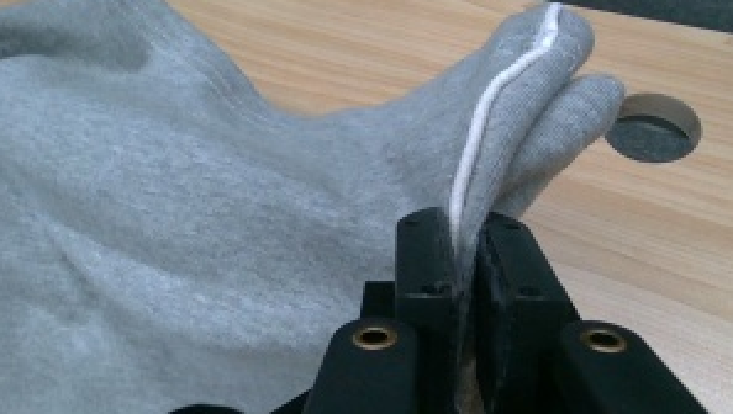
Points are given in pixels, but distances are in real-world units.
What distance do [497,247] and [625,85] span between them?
0.835 ft

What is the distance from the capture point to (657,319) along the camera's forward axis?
21.8 cm

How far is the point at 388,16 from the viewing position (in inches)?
14.92

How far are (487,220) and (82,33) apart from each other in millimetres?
177

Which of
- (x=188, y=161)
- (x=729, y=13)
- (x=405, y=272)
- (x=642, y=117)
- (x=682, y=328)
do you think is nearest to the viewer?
(x=405, y=272)

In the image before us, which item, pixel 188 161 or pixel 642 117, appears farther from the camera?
pixel 642 117

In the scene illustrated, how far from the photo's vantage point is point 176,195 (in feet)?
0.49

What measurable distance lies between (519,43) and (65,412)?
0.664 ft

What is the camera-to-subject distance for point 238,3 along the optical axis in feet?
1.40

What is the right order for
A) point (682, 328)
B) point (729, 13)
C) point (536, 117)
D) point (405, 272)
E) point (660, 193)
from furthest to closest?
point (729, 13)
point (660, 193)
point (682, 328)
point (536, 117)
point (405, 272)

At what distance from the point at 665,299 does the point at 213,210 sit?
19.2 centimetres

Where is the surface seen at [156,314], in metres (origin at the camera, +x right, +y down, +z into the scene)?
(-0.058, 0.030, 0.153)

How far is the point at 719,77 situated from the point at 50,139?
31.6 cm

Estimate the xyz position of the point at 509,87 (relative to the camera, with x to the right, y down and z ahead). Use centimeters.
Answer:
(2.9, -2.4, 10.8)

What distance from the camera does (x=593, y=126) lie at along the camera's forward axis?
0.372 feet

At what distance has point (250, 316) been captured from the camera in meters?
0.14

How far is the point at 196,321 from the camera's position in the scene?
0.14 metres

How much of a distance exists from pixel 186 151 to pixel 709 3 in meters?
1.40

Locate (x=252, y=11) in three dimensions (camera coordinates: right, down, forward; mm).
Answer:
(-83, -146, 417)

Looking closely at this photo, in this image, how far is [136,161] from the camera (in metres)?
0.16

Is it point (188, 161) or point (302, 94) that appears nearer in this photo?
point (188, 161)

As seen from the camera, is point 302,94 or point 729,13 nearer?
point 302,94

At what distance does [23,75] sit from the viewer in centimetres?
19.4
